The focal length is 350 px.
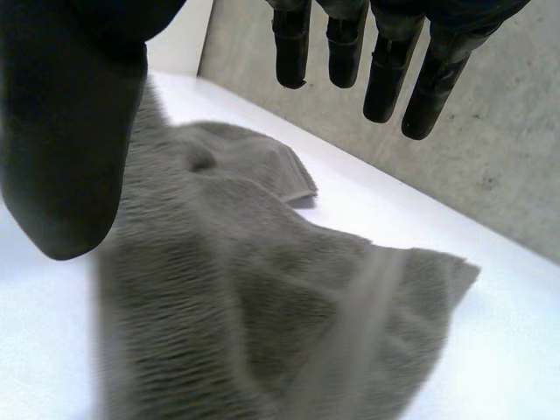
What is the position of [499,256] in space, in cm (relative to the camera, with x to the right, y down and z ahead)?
(33.4, 7.5, 51.4)

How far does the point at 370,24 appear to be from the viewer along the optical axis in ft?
2.245

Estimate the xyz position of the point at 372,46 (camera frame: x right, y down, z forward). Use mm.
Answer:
(192, -323, 690)

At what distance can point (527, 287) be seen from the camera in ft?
1.465

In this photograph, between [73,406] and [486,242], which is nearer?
[73,406]

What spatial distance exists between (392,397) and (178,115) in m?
0.540

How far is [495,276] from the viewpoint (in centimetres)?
44.5

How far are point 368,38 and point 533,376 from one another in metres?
0.631

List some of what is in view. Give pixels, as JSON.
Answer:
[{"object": "towel", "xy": [244, 297]}]

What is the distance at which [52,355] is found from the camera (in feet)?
0.625

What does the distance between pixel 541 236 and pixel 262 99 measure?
0.652 m

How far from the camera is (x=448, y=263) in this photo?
41.7 centimetres

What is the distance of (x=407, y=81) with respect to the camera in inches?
26.26

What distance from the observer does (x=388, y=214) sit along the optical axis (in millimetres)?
522

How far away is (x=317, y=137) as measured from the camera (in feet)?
2.600

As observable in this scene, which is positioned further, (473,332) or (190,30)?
(190,30)

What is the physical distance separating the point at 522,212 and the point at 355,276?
0.445m

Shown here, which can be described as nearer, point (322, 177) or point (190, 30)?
point (322, 177)
